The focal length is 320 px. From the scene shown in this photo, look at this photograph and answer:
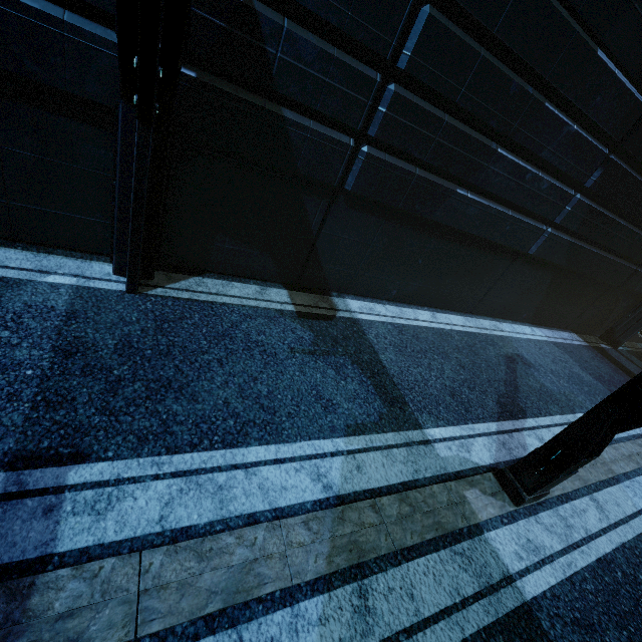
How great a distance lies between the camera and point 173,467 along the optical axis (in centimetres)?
332

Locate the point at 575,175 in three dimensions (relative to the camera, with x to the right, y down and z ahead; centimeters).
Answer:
(581, -333, 733)

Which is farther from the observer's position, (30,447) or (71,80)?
(71,80)

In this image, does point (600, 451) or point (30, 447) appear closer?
point (30, 447)

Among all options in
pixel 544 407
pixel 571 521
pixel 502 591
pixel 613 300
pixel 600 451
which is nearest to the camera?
pixel 502 591

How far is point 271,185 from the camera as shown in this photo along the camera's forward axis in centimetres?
552

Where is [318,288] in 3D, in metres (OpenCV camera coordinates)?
(-0.06, -0.77, 7.54)

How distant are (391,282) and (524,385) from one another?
408 centimetres

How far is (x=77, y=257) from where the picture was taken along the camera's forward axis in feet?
17.0

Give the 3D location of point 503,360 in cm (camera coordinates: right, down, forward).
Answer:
(480, 104, 846)

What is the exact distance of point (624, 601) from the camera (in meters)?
4.21

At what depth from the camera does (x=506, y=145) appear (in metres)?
6.49

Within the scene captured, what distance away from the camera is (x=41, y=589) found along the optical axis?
2330 millimetres

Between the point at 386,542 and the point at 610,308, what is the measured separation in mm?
14874

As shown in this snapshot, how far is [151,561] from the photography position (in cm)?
268

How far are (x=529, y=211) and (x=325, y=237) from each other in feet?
16.7

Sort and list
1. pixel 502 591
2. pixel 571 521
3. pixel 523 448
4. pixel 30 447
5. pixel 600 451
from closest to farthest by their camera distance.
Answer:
pixel 30 447
pixel 502 591
pixel 600 451
pixel 571 521
pixel 523 448

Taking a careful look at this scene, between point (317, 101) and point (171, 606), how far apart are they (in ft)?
19.7

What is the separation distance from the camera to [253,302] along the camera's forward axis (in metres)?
6.10

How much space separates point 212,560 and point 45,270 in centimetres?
459

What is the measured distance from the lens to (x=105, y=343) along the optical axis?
4145mm

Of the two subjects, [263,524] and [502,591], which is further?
[502,591]

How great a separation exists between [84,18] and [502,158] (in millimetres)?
6856
